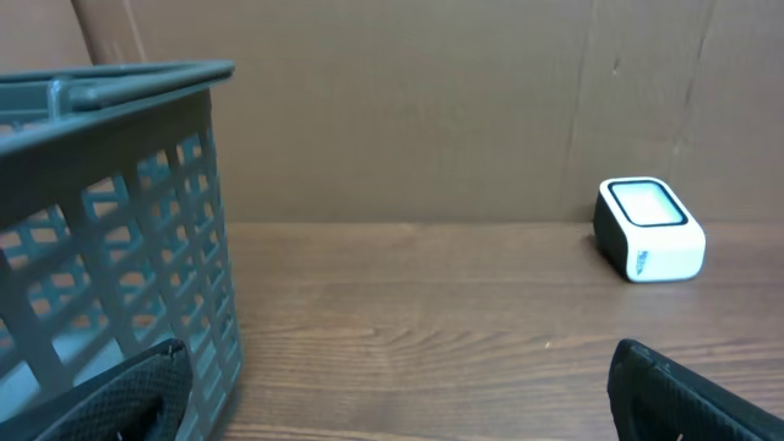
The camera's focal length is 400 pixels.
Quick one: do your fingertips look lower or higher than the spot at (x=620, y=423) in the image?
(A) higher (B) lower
A
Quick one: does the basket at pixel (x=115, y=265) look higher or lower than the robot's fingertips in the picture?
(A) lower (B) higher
B
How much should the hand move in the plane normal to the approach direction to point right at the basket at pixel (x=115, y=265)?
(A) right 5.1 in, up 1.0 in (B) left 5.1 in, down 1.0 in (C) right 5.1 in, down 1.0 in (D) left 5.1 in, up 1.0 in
B
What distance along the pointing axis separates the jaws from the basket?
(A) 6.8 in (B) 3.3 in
B
